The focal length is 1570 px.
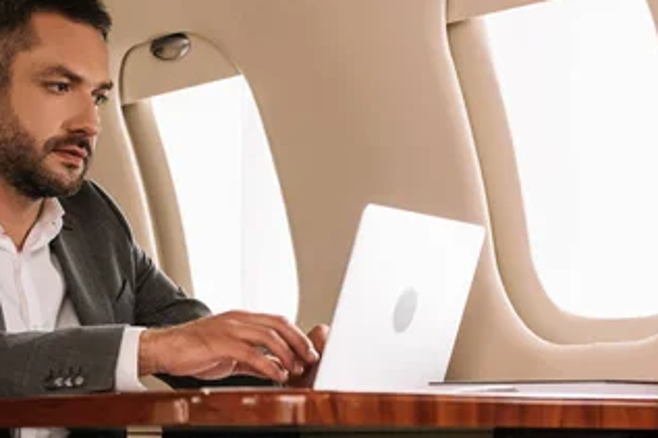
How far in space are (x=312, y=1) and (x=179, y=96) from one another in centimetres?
117

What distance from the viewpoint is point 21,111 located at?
300cm

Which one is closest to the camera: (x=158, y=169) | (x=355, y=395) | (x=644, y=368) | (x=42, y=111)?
(x=355, y=395)

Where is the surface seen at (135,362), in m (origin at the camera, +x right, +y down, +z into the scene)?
(-0.27, 0.20, 2.19)

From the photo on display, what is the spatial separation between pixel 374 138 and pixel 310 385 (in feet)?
7.04

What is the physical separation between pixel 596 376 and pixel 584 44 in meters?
0.96

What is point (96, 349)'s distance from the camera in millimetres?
2210

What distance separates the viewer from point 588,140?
4386 millimetres

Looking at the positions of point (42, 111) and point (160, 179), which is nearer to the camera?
point (42, 111)

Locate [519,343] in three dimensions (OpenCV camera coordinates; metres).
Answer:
(0.51, 0.33, 4.17)

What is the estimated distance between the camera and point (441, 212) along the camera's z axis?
4402mm

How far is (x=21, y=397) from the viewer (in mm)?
2114

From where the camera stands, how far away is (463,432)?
7.82 feet

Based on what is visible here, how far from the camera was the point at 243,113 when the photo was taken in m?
5.67

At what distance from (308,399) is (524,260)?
8.46 feet

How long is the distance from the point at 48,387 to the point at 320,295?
2708mm

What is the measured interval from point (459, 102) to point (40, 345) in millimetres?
2282

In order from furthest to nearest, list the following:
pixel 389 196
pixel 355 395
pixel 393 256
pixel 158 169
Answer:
pixel 158 169, pixel 389 196, pixel 393 256, pixel 355 395

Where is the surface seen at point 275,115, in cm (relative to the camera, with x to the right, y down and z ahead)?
(-17, -32, 489)

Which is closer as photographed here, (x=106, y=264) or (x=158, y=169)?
(x=106, y=264)

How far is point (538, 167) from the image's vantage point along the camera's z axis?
175 inches

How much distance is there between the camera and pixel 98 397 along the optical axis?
193 cm

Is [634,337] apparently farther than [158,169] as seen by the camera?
No
